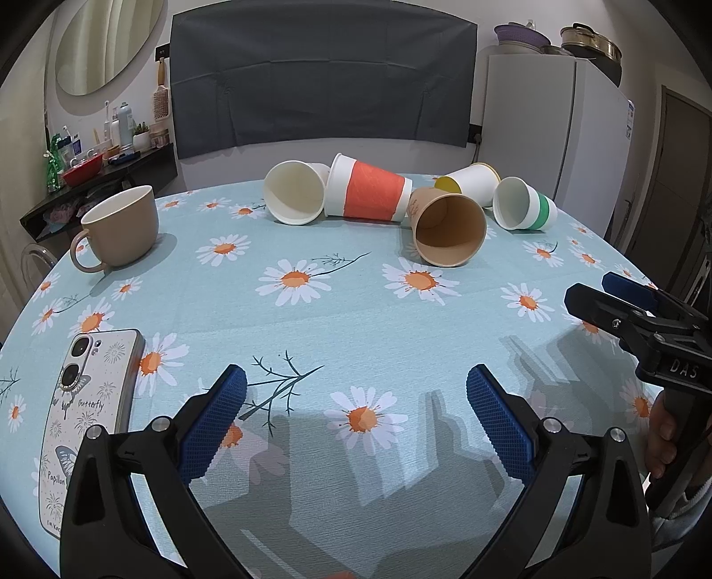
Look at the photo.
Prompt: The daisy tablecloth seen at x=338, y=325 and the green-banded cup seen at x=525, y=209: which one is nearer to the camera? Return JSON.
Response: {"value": "daisy tablecloth"}

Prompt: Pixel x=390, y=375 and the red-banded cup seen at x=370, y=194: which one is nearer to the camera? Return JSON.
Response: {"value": "pixel x=390, y=375"}

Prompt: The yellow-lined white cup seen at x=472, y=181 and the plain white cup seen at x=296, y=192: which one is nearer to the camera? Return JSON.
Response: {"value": "plain white cup"}

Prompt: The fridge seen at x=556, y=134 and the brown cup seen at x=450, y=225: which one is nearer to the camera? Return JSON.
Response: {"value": "brown cup"}

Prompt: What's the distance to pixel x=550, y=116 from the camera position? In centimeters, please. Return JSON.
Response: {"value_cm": 59.4}

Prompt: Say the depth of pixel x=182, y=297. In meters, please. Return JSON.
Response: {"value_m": 0.196}

